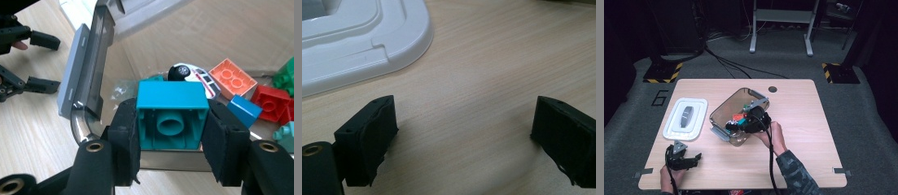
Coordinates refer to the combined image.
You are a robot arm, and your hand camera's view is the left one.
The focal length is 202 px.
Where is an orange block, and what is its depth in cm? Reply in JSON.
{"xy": [233, 78], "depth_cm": 24.3}
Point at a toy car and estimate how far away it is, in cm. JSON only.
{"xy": [191, 74], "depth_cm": 22.7}
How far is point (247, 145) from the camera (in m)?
0.071
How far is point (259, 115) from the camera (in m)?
0.227
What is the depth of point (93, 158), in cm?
6.4
